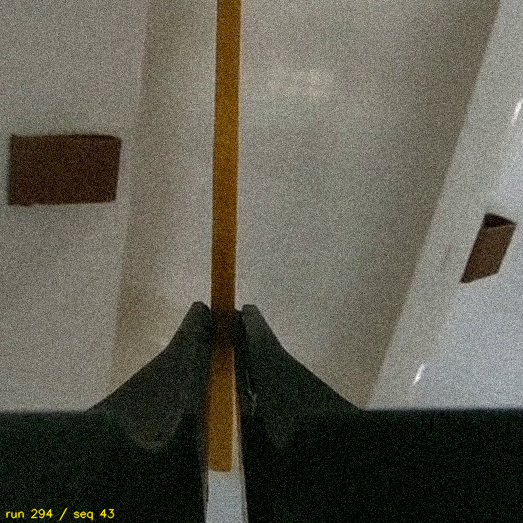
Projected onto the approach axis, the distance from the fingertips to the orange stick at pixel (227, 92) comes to 0.8in.
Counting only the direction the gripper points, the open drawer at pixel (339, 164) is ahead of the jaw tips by 4.4in.
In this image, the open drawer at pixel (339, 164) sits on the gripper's right.
